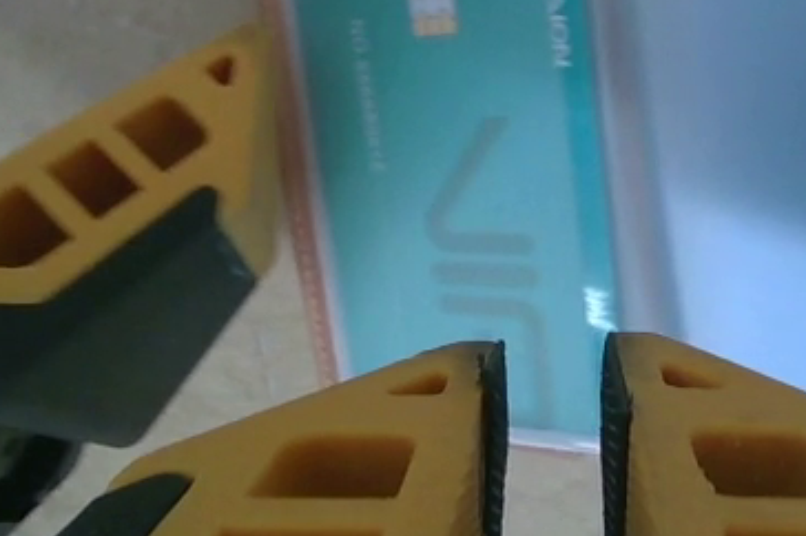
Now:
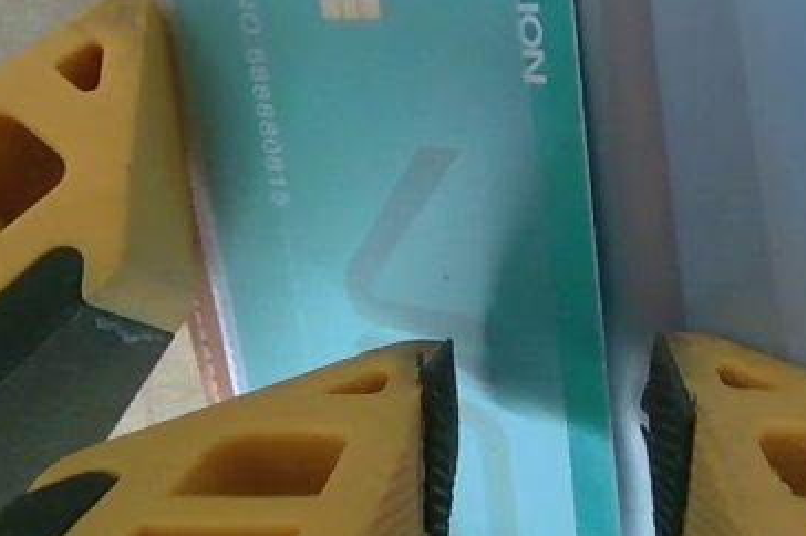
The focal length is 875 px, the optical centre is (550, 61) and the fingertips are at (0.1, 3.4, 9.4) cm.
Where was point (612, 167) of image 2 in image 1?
[616, 122]
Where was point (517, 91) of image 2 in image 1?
[549, 73]
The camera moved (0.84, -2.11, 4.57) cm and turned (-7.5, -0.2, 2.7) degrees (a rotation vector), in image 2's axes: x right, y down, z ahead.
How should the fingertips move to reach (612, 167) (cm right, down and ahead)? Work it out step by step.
Same point in image 1: (616, 122)
Lens distortion: small
Corrected for the turn = (616, 122) rotated by (7.5, 0.2, -2.7) degrees = (619, 4)
Parallax in y = 4 - 167 = -163 px
Pixels from centre = 4 - 61 = -57 px
Depth = (focal length × move down - pixels from centre × move ahead) / parallax = (875 × (-2.11) - (-57) × 4.57) / (-163) = (-1846.25 - (-260.49)) / (-163) = -1585.76 / (-163) = 9.7 cm
Right of the camera = (x - centre x) × depth / focal length = (612 - 550) × 9.7 / 875 = 0.7 cm
Down from the camera = (y - centre y) × depth / focal length = (167 - 61) × 9.7 / 875 = 1.2 cm
From the fingertips = (right, down, depth) - fingertips = (0.7, 1.2, 9.7) - (0.1, 3.4, 9.4) = (0.6, -2.2, 0.3) cm
Between the fingers? maybe
